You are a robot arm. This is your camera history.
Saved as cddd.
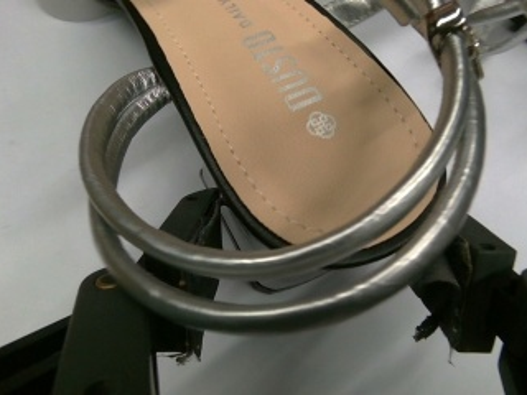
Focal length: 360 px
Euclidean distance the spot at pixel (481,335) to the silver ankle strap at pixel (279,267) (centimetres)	4.8
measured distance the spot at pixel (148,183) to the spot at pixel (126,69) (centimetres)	5.4
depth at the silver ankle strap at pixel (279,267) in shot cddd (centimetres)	5.6
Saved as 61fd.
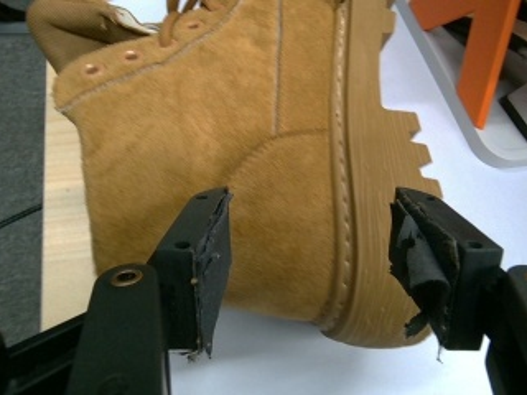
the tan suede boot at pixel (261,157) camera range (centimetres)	14.1
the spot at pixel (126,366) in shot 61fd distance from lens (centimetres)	4.9
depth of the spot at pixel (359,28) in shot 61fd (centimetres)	17.0
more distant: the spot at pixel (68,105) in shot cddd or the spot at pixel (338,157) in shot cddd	spot at pixel (68,105) in shot cddd
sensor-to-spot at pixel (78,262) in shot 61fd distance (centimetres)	21.7
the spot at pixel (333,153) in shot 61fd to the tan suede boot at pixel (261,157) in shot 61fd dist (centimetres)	3.1
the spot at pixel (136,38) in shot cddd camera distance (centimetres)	15.9
